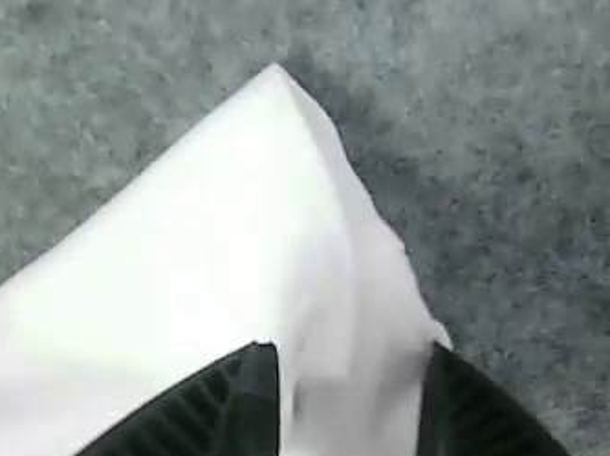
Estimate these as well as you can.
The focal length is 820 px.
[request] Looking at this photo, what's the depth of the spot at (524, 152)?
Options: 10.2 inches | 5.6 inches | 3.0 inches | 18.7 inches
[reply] 5.6 inches
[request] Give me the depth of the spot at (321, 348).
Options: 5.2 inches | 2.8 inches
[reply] 5.2 inches
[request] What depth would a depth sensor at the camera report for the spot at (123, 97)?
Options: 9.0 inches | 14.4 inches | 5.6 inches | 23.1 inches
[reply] 5.6 inches
